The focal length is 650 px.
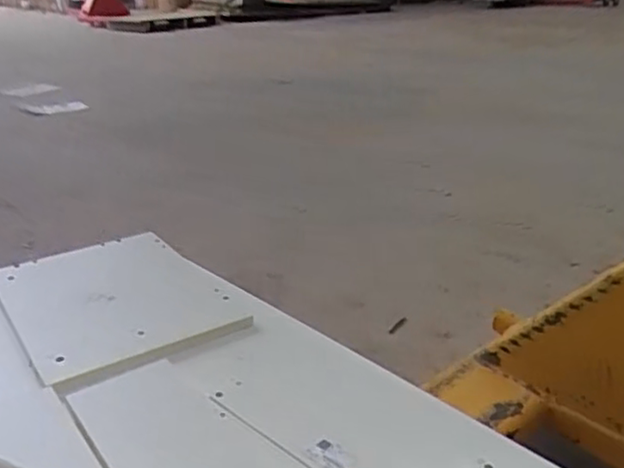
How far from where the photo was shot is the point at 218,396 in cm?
79.4

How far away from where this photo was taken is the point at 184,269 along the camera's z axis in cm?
114.3

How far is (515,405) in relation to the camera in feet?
3.188

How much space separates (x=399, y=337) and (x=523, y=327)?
1.157 feet

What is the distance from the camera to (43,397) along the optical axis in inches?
30.78

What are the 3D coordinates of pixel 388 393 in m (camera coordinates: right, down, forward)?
(0.104, 0.217, 0.893)

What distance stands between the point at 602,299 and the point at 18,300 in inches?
34.02

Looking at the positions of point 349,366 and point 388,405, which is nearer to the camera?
point 388,405

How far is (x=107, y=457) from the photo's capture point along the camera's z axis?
70.4cm

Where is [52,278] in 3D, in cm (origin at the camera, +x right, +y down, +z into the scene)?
(-43.4, 7.4, 107.5)

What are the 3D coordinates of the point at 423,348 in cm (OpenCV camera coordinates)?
(22.1, 22.8, 130.7)

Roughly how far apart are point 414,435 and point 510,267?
38.81 inches

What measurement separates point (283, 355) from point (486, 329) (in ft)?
1.660

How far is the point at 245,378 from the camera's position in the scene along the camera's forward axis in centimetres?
84.7

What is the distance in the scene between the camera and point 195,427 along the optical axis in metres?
0.741

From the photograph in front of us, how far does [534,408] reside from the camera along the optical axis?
3.166 ft

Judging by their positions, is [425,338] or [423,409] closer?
[423,409]

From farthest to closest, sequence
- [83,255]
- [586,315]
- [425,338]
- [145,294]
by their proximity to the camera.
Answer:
[425,338] > [83,255] > [145,294] > [586,315]

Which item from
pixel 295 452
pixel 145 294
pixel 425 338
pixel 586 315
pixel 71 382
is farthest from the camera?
pixel 425 338

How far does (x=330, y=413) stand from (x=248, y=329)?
236 mm

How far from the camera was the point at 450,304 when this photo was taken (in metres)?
1.383

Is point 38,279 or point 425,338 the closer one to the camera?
point 38,279

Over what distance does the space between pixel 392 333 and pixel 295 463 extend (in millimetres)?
650
